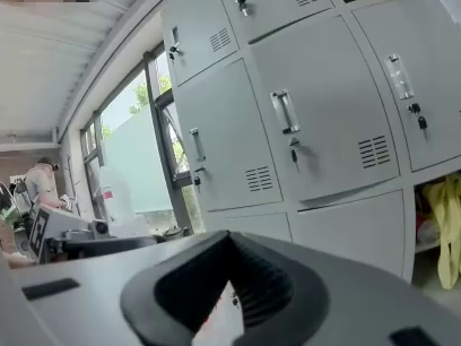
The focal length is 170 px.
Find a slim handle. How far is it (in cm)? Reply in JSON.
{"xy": [280, 97], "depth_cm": 40.1}
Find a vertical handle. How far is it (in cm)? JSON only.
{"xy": [192, 132], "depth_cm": 54.7}
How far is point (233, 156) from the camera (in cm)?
49.5
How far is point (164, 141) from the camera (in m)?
1.623
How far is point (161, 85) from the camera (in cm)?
169.9
